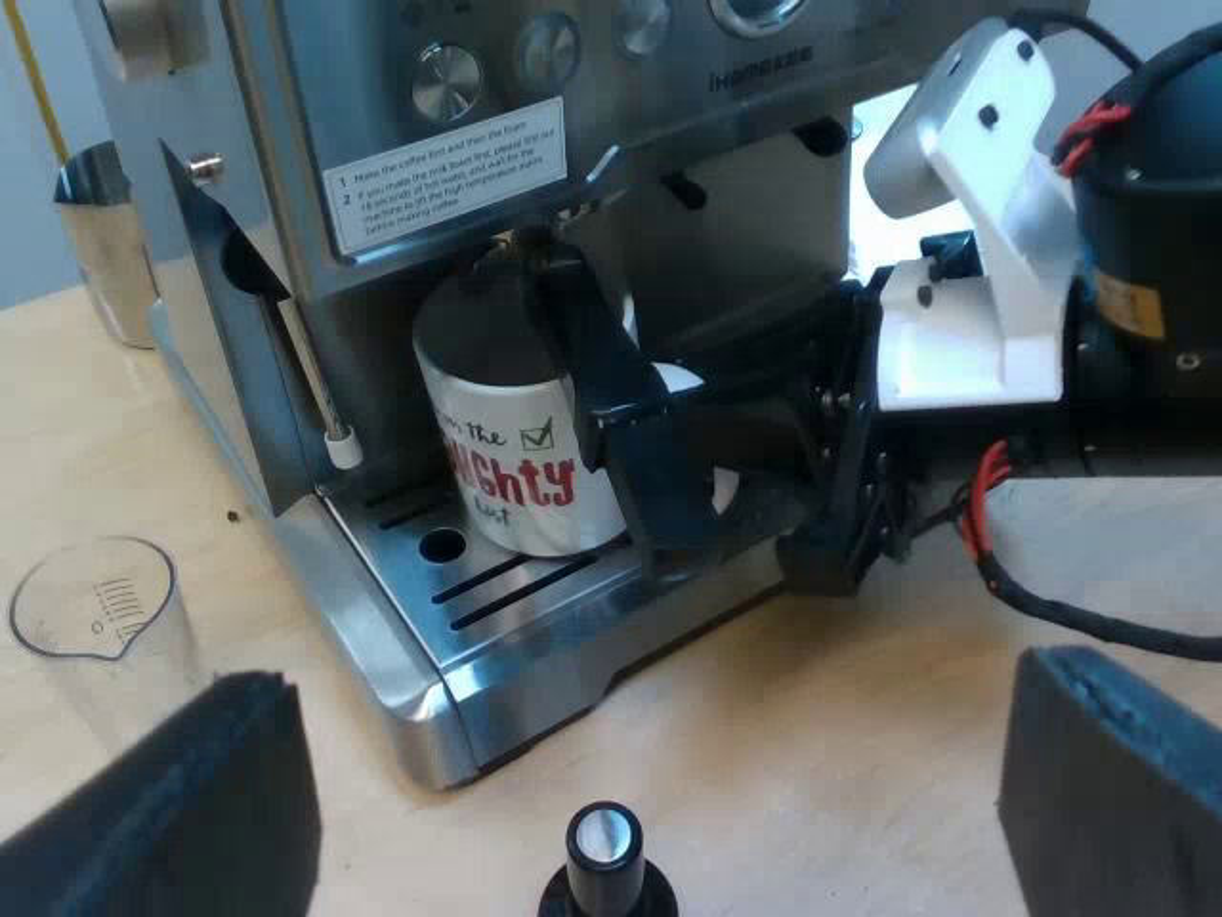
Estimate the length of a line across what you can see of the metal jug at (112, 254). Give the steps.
Real size ≈ 10.4 cm
Edge pixels: (79, 154), (143, 348)
Size in the image = √((143 − 79)² + (348 − 154)²) = 204 px
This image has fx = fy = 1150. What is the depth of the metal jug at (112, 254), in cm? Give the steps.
Distance = focal length × real size ÷ size in the image = 1150 × 10.4 ÷ 204 = 58.6 cm
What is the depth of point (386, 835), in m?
0.440
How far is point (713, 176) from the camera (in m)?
0.510
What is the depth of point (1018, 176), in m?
0.322
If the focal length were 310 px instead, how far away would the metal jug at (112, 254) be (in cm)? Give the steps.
Distance = focal length × real size ÷ size in the image = 310 × 10.4 ÷ 204 = 15.8 cm
